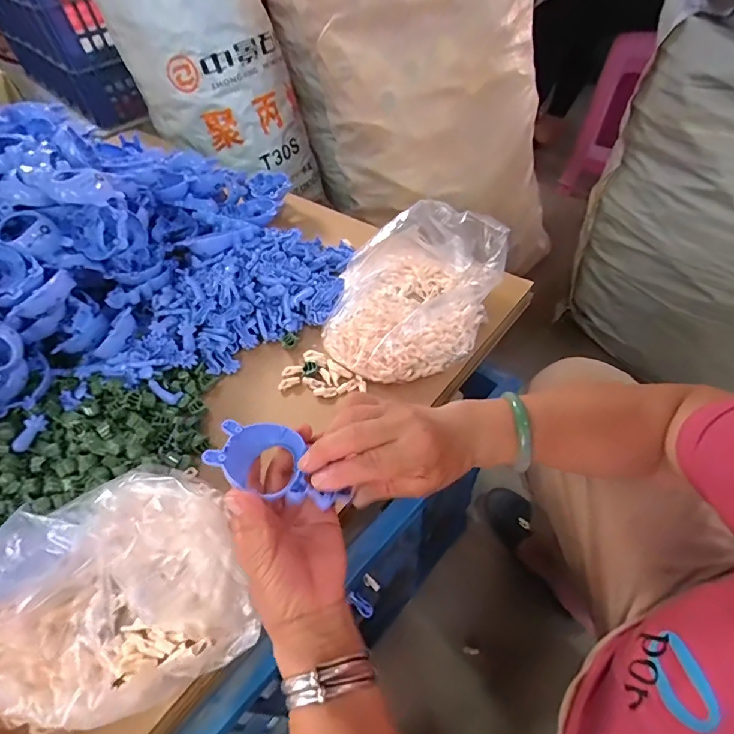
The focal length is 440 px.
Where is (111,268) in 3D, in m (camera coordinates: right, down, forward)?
(-0.299, -0.115, 0.515)

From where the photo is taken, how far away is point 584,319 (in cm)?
101.2

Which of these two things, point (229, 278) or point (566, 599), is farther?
point (566, 599)

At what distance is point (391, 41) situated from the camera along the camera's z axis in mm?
775

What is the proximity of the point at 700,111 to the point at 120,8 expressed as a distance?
3.315 feet

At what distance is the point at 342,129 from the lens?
0.946 meters

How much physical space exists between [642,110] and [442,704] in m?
0.965

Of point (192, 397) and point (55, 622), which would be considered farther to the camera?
point (192, 397)

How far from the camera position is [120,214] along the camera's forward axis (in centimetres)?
47.5

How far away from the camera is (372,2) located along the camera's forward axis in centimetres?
74.8

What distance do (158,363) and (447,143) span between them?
2.294 ft

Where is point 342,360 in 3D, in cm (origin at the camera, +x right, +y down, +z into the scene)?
(-2.8, -0.8, 49.2)

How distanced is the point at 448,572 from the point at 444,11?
3.070 feet

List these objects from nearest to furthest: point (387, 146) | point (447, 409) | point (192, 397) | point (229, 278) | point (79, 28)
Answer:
point (447, 409), point (192, 397), point (229, 278), point (387, 146), point (79, 28)

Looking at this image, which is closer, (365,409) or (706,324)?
(365,409)

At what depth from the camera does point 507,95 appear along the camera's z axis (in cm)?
85.9

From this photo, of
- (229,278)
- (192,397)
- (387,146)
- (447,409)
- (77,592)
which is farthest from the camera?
(387,146)

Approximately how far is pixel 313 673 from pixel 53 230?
49.9cm

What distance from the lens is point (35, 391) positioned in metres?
0.471

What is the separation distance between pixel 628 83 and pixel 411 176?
2.095 feet

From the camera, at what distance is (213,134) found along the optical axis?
0.985 metres

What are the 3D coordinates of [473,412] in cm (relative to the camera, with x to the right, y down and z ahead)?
(8.6, 3.6, 35.4)

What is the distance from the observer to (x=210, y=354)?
515 millimetres
